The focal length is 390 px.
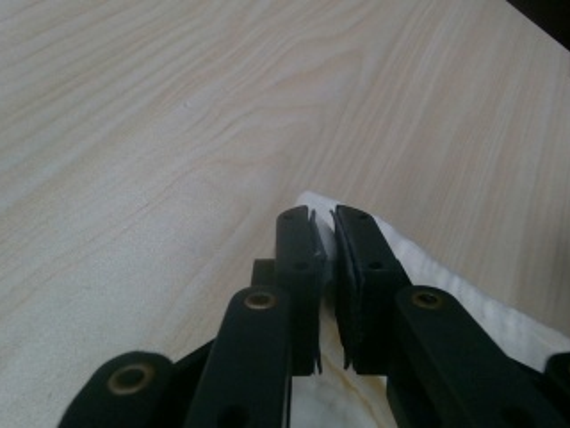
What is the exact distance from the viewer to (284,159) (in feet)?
0.558

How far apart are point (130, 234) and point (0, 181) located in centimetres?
4.4

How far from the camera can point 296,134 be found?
179 millimetres

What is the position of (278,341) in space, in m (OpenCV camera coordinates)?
(-0.001, 0.020, 0.060)

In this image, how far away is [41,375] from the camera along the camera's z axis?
108mm

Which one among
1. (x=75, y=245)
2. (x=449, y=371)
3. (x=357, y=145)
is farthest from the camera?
(x=357, y=145)

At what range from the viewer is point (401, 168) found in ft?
0.637

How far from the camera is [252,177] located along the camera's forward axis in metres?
0.160

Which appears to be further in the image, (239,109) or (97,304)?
(239,109)

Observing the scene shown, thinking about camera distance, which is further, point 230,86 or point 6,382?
point 230,86

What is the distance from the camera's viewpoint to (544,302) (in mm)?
191

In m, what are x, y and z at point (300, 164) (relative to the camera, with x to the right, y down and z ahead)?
(0.007, -0.022, 0.172)

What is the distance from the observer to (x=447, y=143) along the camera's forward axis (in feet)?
0.710

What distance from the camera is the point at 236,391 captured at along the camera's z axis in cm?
5.1

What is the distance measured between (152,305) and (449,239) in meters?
0.137

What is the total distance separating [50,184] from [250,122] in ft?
0.270

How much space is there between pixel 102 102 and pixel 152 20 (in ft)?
0.176

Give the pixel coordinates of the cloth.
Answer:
[451,286]
